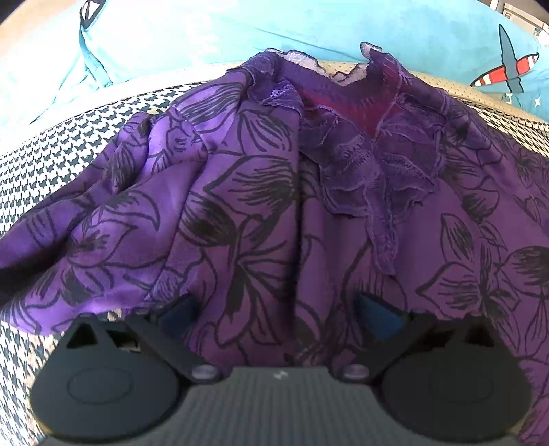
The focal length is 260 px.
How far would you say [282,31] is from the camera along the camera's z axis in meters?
0.23

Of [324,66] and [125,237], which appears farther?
[324,66]

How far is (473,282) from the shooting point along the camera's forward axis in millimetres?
138

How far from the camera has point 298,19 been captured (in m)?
0.22

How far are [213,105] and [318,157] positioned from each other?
84 millimetres

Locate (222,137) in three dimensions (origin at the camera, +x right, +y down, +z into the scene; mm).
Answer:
(-39, -66, 158)

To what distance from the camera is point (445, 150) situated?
0.604 feet

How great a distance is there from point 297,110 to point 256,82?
0.147 feet

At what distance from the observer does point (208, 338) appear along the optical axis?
0.12m

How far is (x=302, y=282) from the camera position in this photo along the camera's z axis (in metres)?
0.12

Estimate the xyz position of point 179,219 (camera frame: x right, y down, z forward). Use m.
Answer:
(-0.057, -0.009, 0.137)

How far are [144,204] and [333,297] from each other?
11.5 centimetres

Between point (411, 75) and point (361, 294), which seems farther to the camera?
point (411, 75)

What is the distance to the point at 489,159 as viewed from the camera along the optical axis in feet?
0.58

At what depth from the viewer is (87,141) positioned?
8.51 inches

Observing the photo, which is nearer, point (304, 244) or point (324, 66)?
point (304, 244)

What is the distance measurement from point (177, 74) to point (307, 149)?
21.8 cm

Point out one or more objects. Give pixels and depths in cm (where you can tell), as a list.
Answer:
- turquoise blanket [171, 38]: 22.2 cm
- houndstooth cloth [51, 154]
- lace collar [371, 171]
- purple garment [261, 212]: 14.1 cm
